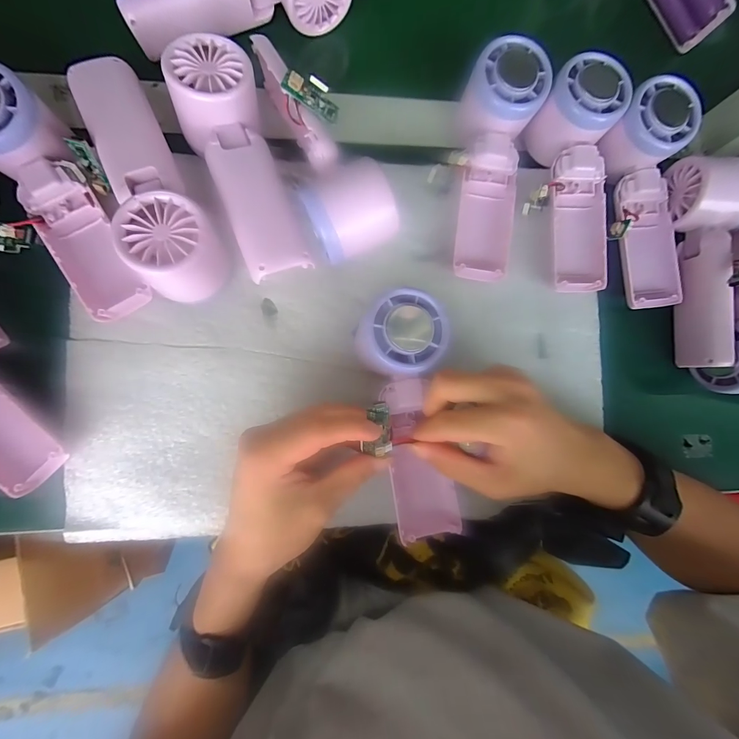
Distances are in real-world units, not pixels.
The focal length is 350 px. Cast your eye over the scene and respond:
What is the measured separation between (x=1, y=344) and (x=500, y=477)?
1.145 ft

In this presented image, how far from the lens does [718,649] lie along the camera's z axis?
0.239 m

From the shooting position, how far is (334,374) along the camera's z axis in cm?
27.0

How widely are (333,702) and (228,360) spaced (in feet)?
0.799

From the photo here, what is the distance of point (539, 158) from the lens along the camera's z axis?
0.293 meters

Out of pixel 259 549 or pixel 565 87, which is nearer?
pixel 259 549

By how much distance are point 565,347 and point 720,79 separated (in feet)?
1.212

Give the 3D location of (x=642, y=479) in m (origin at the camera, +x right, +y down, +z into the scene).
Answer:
(0.184, 0.074, 0.238)

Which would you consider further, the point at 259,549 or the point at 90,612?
the point at 90,612

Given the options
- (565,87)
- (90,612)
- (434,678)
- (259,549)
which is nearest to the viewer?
(259,549)

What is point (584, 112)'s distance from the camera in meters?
0.254

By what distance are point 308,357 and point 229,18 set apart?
0.262 m

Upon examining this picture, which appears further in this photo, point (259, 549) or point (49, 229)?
point (49, 229)

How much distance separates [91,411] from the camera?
0.813ft

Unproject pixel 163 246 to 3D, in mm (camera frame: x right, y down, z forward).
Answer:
(-122, -73, 209)

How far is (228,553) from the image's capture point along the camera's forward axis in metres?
0.212

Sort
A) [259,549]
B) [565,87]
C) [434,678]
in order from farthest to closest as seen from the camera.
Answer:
[565,87] → [434,678] → [259,549]

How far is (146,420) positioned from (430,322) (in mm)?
210

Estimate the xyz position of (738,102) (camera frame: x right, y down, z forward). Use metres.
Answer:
(0.304, -0.220, 0.291)

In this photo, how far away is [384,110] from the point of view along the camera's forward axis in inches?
11.66

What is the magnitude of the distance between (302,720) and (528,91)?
0.458m

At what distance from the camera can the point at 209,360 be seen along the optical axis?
0.849ft

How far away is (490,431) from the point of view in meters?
0.200
